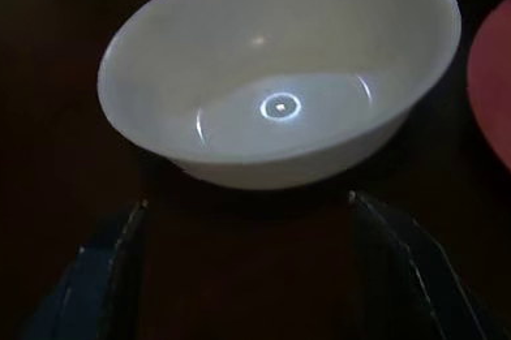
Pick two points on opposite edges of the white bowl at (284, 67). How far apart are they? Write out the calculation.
Real size ≈ 14.2 cm
Edge pixels: (106, 116), (459, 20)
Size in the image = √((459 - 106)² + (116 - 20)²) = 366 px
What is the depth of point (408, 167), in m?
0.224
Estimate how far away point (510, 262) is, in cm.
18.4
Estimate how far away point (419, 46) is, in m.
0.226
